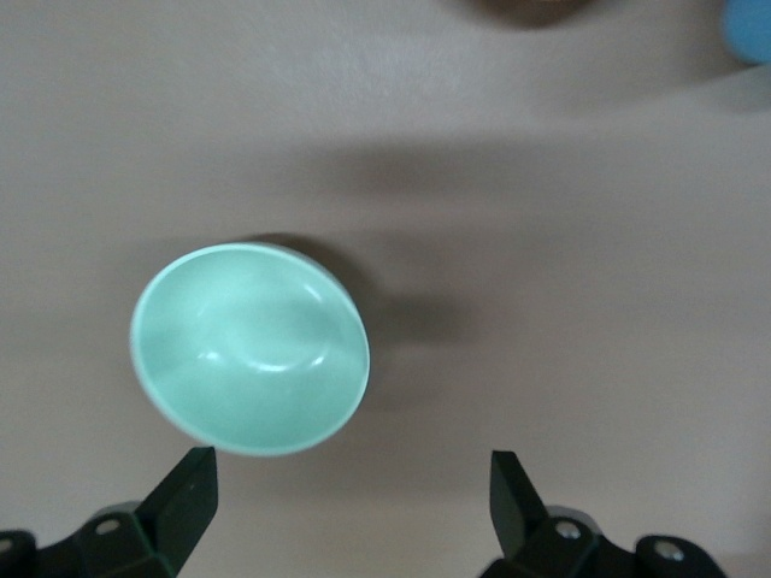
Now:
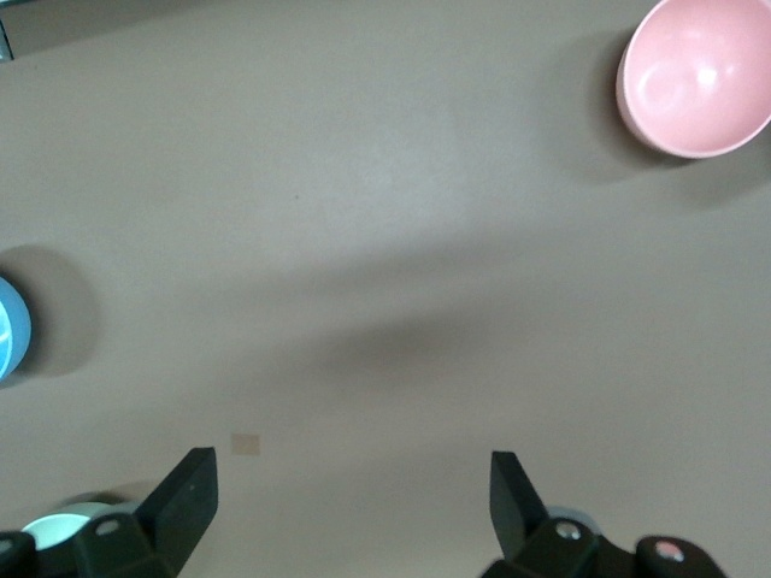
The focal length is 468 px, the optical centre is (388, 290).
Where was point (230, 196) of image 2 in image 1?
out of view
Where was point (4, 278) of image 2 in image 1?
out of view
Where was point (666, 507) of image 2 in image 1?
[423, 522]
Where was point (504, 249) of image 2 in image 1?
[214, 119]
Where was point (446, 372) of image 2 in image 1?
[121, 299]
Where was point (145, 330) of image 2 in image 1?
out of view
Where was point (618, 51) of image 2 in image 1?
out of view
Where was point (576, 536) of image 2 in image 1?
on the gripper
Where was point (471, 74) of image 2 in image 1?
out of view
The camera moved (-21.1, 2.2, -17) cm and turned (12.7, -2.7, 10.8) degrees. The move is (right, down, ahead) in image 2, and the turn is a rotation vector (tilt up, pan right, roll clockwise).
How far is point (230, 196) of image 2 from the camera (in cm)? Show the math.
In image 1: out of view, so can't triangulate
Depth ≈ 45.1 cm
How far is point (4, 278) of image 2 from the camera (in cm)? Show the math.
In image 1: out of view, so can't triangulate
Depth ≈ 46.6 cm
